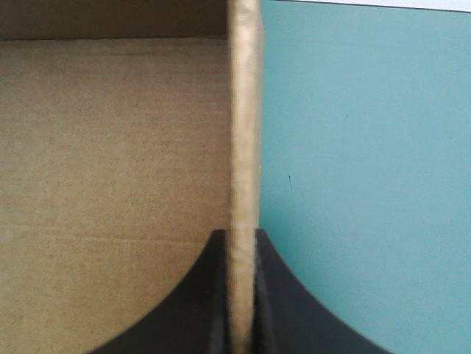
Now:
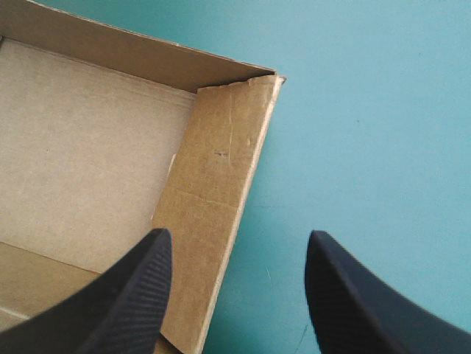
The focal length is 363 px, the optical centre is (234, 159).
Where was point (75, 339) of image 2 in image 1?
on the gripper
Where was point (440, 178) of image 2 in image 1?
[366, 231]
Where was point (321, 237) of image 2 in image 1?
on the gripper
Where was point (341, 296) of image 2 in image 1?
on the gripper
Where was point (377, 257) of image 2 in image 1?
hidden
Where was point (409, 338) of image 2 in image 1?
on the gripper
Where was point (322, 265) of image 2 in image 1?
on the gripper
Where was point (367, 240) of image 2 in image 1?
hidden
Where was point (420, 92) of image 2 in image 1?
[349, 152]
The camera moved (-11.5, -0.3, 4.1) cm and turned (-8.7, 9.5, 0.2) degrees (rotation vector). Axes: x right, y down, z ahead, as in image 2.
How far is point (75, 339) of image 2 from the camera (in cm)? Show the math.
In image 1: it moves with the camera, so can't triangulate
Depth ≈ 6.1 cm
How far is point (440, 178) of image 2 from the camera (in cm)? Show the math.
In image 1: (366, 231)
Lens distortion: small
Without the rotation = (366, 231) rotated by (8.7, -9.5, -0.2) degrees = (300, 173)
Parallax in x = 300 − 440 = -140 px
Pixels from centre = 300 − 234 = 66 px
Depth = (focal length × move right − pixels from centre × move ahead) ÷ parallax = (363 × (-11.5) − 66 × 4.1) ÷ (-140) = (-4174.5 − 270.6) ÷ (-140) = -4445.1 ÷ (-140) = 31.8 cm
